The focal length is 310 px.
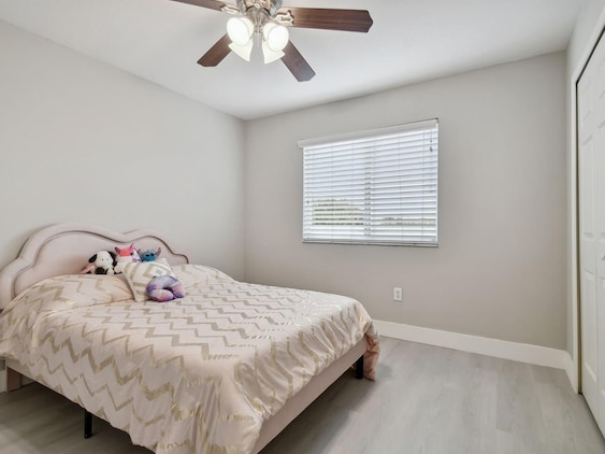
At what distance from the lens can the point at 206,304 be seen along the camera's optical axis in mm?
2156

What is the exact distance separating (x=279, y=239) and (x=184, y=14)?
242cm

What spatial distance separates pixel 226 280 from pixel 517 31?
3.08 metres

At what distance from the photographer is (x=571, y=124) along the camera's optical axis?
6.87ft

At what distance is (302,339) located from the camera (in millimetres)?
1671

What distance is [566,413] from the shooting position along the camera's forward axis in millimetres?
1770

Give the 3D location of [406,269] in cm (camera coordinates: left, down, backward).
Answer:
(-102, 42, -300)

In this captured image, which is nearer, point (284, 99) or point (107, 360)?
point (107, 360)

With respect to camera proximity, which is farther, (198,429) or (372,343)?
(372,343)

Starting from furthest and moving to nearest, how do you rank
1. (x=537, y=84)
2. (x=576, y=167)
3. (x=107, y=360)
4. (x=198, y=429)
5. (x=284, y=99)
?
(x=284, y=99), (x=537, y=84), (x=576, y=167), (x=107, y=360), (x=198, y=429)

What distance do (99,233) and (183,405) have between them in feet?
6.41

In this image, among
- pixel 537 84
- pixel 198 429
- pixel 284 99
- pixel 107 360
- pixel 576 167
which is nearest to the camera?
pixel 198 429

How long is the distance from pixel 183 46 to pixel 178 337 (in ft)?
7.10

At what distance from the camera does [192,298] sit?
236 cm

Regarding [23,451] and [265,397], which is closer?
[265,397]

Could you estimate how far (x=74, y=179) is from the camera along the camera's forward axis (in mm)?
2589

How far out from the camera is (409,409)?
1873mm

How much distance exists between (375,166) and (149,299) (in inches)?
92.9

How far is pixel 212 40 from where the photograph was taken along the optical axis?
237cm

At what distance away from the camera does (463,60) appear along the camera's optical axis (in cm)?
253

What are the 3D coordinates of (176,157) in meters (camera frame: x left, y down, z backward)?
(1.30, -0.72, -3.33)

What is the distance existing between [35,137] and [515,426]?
3.66 meters

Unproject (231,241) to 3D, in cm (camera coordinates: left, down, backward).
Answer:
(89, 18, -400)
